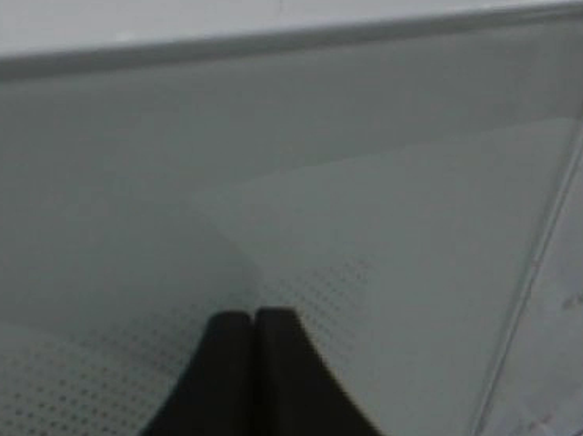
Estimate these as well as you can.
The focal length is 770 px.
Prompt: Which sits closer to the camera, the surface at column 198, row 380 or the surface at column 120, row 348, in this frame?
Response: the surface at column 198, row 380

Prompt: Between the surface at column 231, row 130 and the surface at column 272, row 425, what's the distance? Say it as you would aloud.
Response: four centimetres

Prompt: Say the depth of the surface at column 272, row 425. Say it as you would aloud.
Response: nine centimetres

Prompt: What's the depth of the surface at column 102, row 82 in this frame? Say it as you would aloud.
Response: ten centimetres

